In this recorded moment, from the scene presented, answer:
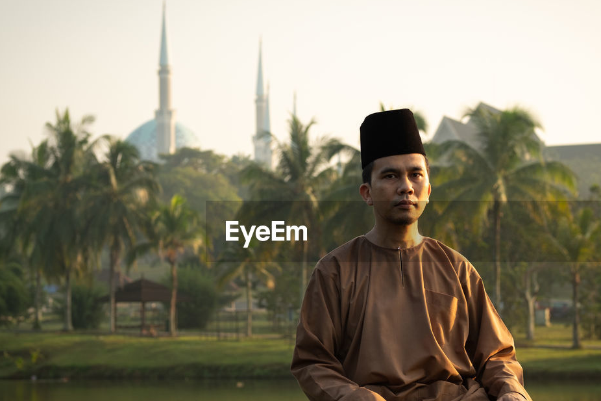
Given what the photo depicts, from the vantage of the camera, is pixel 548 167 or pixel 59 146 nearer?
pixel 548 167

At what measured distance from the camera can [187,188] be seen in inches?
2137

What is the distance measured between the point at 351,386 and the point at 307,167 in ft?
87.8

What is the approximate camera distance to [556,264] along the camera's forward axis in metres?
30.0

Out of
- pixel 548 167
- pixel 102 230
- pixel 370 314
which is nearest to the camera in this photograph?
pixel 370 314

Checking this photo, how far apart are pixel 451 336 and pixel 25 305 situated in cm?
3516

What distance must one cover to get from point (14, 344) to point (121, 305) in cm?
2428

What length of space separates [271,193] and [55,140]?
10154 mm

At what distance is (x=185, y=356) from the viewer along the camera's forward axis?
27.4 metres

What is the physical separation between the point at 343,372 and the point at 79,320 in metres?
33.9

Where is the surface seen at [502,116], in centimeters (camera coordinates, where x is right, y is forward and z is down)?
(564, 2548, -234)

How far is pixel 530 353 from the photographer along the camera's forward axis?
1006 inches

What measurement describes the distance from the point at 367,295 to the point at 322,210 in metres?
25.6

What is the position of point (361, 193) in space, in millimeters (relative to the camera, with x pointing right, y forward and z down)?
(168, 2514, -20)

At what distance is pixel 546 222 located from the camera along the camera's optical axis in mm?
27608

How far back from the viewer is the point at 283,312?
33.1 metres

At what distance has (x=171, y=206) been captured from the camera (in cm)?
3210

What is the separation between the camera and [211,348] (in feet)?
91.5

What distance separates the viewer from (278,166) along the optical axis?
1130 inches

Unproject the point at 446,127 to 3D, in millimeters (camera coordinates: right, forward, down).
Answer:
(7437, 46713, -3710)

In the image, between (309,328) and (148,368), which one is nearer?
(309,328)

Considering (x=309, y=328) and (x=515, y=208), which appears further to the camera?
(x=515, y=208)

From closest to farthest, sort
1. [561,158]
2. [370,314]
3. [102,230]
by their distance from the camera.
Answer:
[370,314] → [102,230] → [561,158]
